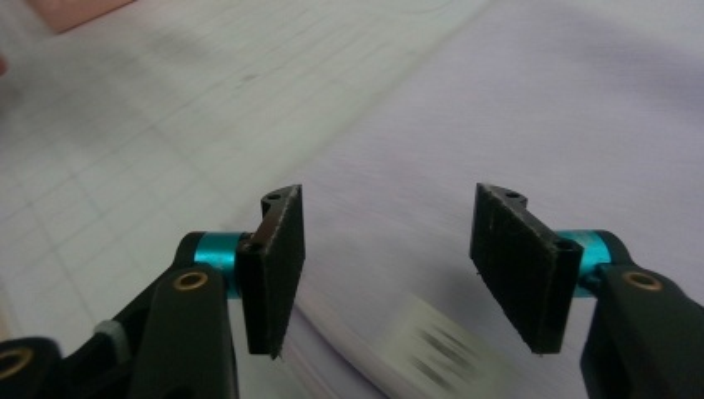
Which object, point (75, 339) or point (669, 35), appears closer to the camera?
point (75, 339)

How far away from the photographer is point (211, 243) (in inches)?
3.19

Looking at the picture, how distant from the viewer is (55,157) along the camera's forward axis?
206 mm

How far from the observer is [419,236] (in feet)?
0.509

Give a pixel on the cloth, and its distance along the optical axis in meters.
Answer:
[538, 107], 0.195 meters

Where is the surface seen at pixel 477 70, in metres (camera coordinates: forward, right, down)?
(0.218, 0.076, -0.078)

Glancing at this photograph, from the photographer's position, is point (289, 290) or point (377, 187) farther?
point (377, 187)

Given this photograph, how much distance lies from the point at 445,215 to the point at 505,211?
77 millimetres

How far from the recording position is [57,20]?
11.31 inches

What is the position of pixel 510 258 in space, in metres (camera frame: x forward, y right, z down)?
(0.081, 0.036, 0.013)

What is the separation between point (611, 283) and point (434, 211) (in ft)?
0.330

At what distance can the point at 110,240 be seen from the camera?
0.168 metres

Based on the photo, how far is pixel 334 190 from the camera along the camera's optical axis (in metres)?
0.174

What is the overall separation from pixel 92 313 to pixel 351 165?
0.129 meters

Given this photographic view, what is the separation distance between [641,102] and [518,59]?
0.069 m

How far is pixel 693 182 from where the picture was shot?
159mm

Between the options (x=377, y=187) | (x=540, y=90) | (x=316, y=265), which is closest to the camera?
(x=316, y=265)

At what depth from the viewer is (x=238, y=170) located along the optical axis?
187 mm
